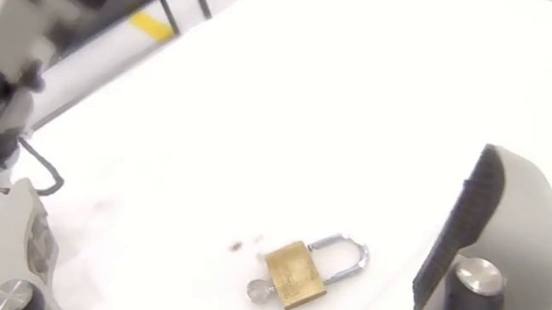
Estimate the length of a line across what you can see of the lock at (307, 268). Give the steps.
Physical size ~ 9.7 cm
Edges: (247, 294), (363, 245)
Apparent size = sqrt((363 - 247)**2 + (294 - 245)**2) = 126 px
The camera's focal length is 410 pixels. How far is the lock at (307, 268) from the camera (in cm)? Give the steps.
Distance = focal length * physical size / apparent size = 410 * 9.7 / 126 = 31.6 cm
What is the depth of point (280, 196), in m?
0.367
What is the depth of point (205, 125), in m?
0.456
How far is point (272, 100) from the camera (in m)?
0.454
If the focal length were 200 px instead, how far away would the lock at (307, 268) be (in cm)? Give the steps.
Distance = focal length * physical size / apparent size = 200 * 9.7 / 126 = 15.4 cm
